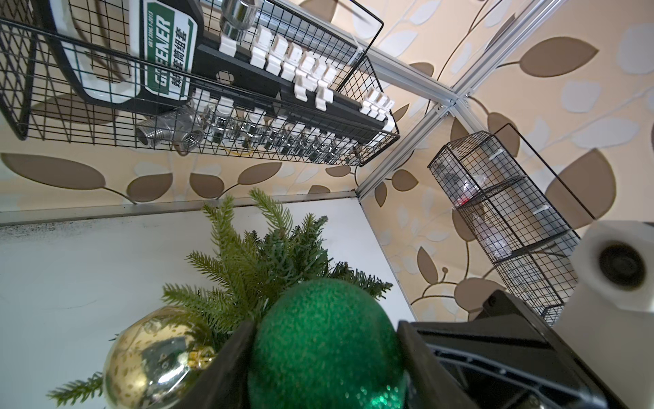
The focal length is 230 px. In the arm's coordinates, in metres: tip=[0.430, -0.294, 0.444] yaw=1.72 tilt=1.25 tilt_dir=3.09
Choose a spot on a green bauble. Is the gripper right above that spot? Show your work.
Green bauble: at (326, 339)
Spot straight below the gripper: (326, 333)
Offset right in the image ≈ -0.013 m
Offset up in the image ≈ -0.008 m
Image right, in the arm's axes = (cos(yaw), sin(yaw)) = (cos(1.72), sin(1.72)) = (-0.149, 0.989)
Image up, in the arm's axes = (-sin(yaw), cos(yaw)) = (-0.989, -0.149)
Move = offset right × image right + offset up × image up = -0.013 × (-0.149, 0.989) + (-0.008) × (-0.989, -0.149) = (0.010, -0.012) m
New position = tip + move = (0.430, -0.294) + (0.010, -0.012) = (0.440, -0.306) m
Length of the move = √(0.010² + (-0.012)²) = 0.016 m
Lined up (within 0.02 m)? 0.016 < 0.02, so yes
